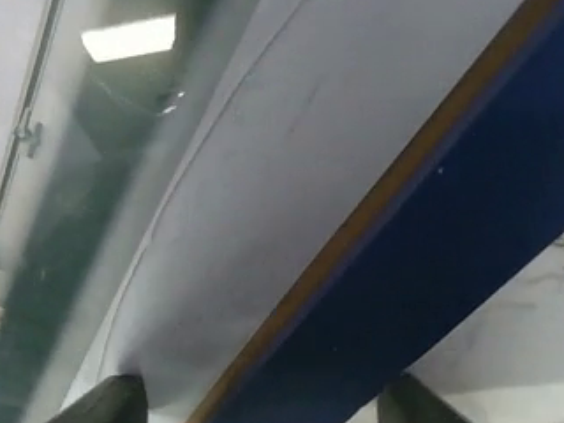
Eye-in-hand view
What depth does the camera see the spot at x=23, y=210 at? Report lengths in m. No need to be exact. 0.13
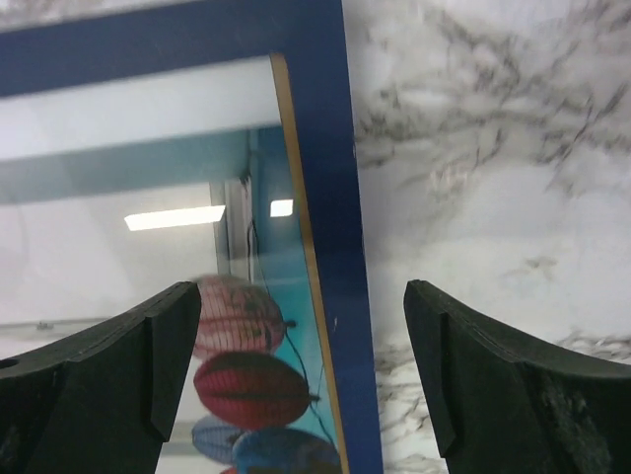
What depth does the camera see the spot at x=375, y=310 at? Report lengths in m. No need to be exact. 0.19
